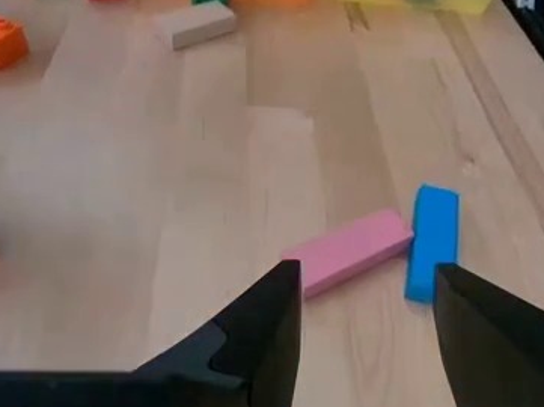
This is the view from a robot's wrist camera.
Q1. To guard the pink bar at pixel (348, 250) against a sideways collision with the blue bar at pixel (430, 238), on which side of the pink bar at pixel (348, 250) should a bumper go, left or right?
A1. right

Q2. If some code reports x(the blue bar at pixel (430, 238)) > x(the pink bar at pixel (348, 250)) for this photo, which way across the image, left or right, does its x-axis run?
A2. right

